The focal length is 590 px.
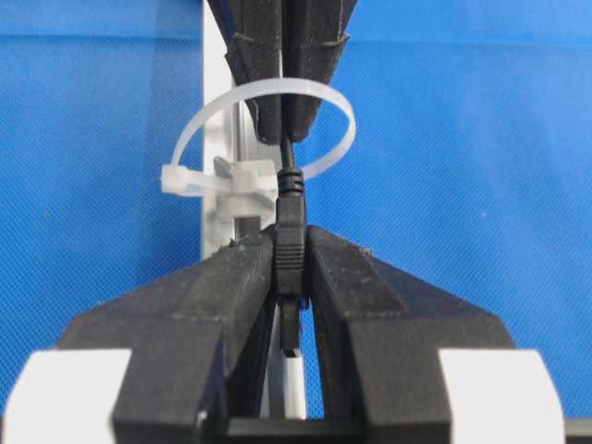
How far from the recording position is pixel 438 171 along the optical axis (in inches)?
9.24

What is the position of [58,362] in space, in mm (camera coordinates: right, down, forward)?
(-26, 17, 68)

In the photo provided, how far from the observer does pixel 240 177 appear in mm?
187

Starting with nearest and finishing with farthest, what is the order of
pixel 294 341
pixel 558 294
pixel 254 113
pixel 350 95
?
pixel 294 341, pixel 254 113, pixel 558 294, pixel 350 95

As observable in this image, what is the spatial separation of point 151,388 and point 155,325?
0.036 ft

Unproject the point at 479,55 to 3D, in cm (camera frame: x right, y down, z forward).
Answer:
(8.8, -7.4, 26.6)

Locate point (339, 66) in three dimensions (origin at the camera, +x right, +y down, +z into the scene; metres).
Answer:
(0.023, -0.067, 0.258)

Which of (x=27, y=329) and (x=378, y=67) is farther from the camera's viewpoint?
(x=378, y=67)

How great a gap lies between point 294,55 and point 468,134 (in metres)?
0.116

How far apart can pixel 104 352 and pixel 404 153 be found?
0.616 ft

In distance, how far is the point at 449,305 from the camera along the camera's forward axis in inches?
3.17

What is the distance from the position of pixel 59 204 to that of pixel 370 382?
0.179 metres

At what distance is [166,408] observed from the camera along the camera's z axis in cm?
6.2

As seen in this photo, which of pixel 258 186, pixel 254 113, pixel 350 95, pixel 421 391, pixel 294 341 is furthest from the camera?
pixel 350 95

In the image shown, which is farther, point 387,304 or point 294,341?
point 294,341

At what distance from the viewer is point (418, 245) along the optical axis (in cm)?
21.8

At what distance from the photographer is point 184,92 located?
24.6 cm

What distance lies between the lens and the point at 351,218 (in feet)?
0.727

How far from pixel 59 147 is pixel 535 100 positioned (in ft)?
0.656

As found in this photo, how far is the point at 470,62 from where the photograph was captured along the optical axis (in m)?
0.264

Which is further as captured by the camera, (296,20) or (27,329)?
(27,329)

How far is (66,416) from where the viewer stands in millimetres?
62

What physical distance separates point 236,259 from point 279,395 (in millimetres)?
68
